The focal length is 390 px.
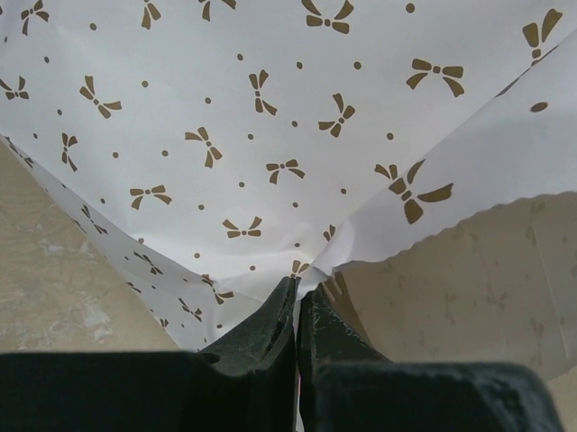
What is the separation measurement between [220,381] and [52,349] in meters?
0.323

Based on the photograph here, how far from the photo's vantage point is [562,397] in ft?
1.039

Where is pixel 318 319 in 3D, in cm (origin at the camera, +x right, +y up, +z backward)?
(0.8, -2.6, -9.7)

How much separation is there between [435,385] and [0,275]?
35.6cm

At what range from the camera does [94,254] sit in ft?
1.008

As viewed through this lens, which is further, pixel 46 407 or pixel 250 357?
pixel 250 357

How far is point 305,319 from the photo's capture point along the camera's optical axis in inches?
3.98

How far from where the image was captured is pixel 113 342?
306 millimetres

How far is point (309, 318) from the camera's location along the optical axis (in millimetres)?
100

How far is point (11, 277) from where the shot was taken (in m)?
0.305

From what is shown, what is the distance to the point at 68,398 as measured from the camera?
0.032 meters

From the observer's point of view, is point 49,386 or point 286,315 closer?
point 49,386

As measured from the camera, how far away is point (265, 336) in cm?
8.7

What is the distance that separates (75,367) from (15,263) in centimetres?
32.9

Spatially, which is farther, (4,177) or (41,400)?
(4,177)

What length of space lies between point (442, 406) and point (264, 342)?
0.058m

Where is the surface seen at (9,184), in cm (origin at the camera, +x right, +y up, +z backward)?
(-20.8, 2.4, -30.8)
